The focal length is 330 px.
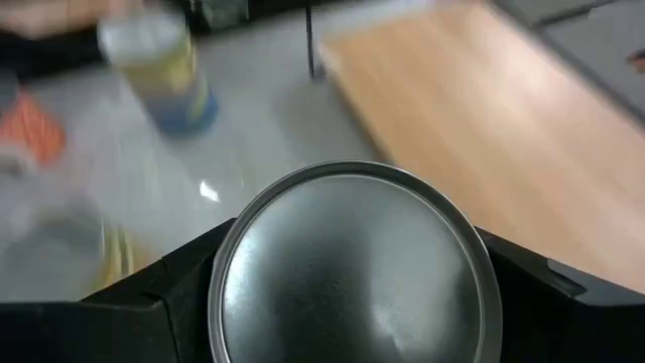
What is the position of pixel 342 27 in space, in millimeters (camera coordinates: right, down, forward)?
(25, -191, 403)

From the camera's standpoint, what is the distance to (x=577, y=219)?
22.5 centimetres

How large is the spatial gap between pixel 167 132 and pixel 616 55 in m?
1.979

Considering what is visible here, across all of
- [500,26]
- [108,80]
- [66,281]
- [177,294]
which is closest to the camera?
[177,294]

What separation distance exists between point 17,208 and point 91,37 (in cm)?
21.0

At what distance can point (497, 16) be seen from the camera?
1.118 feet

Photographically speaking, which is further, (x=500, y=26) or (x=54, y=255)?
(x=500, y=26)

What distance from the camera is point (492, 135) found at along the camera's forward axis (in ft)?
0.862

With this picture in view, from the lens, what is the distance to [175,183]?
29.8cm

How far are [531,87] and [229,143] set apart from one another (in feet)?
0.918

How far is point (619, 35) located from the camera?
5.143 feet

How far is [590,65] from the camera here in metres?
1.476

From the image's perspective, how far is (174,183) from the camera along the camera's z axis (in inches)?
11.73

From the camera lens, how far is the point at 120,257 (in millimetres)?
184

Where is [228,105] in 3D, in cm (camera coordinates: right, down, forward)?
(-9.8, -8.2, 34.5)

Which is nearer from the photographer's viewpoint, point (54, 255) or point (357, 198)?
point (357, 198)

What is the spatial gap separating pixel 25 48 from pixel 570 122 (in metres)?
0.537

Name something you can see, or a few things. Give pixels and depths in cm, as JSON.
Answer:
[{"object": "can", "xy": [352, 267], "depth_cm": 8.2}]
